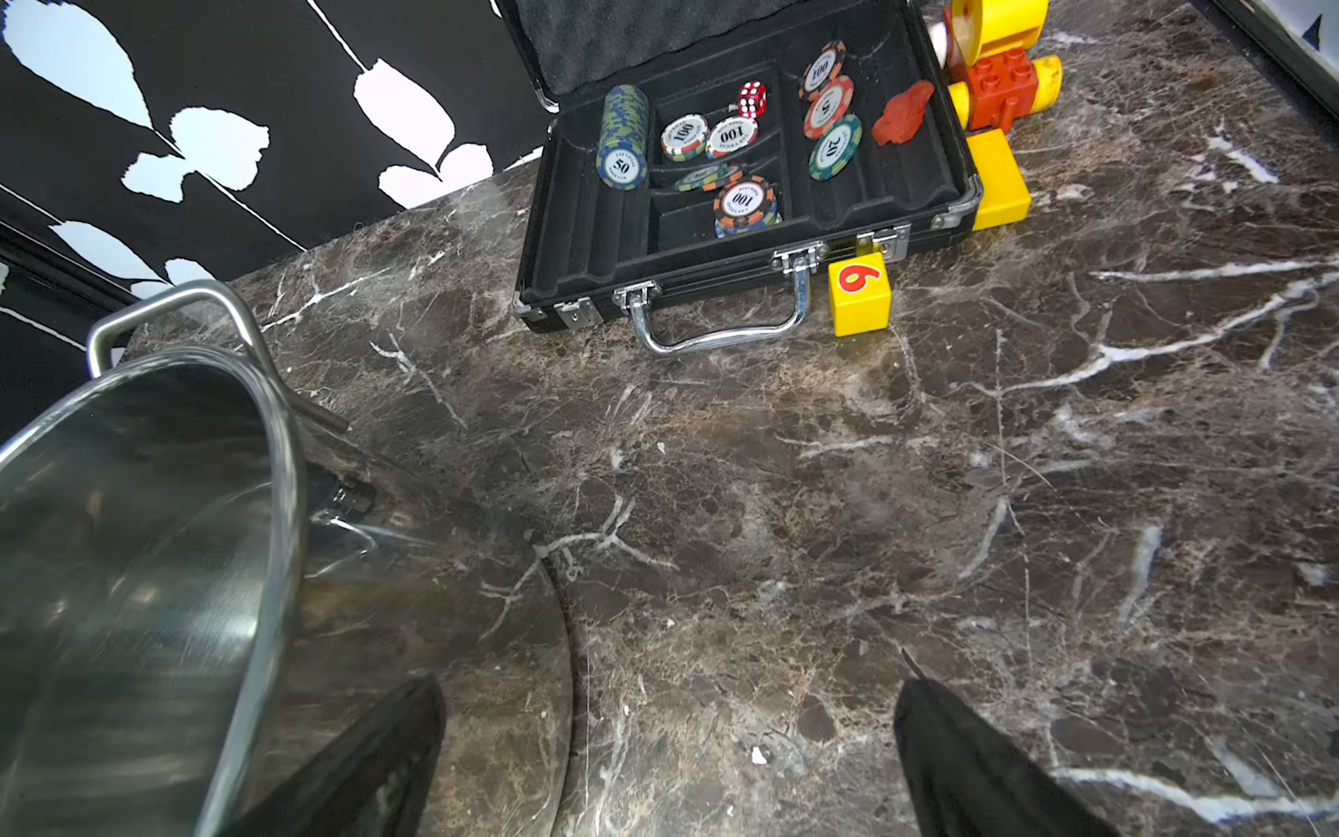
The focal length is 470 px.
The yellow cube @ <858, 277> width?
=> Approximately 3.0 cm.
